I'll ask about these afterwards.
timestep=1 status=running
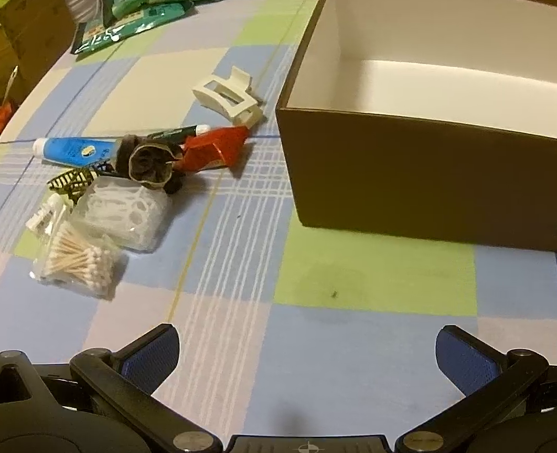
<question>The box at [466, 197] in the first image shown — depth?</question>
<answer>The box at [466, 197] in the first image shown appears at a camera distance of 23.5 cm.</answer>
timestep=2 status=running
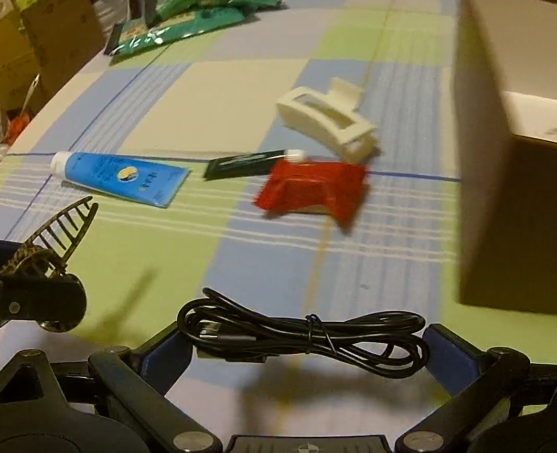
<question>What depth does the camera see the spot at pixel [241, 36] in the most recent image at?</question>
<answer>The z-distance from the camera to the spot at pixel [241, 36] in the most recent image is 48.3 cm.</answer>
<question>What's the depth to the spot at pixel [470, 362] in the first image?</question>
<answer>From where the picture was taken, the spot at pixel [470, 362] in the first image is about 10.2 cm away.</answer>
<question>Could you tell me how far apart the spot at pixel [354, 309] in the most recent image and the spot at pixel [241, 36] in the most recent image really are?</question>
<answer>Taking depth into account, the spot at pixel [354, 309] in the most recent image and the spot at pixel [241, 36] in the most recent image are 41.4 cm apart.</answer>
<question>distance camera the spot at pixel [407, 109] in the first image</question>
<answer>In camera coordinates, the spot at pixel [407, 109] in the first image has a depth of 37.1 cm.</answer>
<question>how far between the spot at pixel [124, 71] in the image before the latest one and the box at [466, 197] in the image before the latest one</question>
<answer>The distance of the spot at pixel [124, 71] in the image before the latest one from the box at [466, 197] in the image before the latest one is about 49.6 cm.</answer>
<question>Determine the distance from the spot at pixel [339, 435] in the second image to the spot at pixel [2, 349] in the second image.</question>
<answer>Between the spot at pixel [339, 435] in the second image and the spot at pixel [2, 349] in the second image, the distance is 24.3 cm.</answer>
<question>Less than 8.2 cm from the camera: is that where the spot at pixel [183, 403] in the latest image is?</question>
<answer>No</answer>
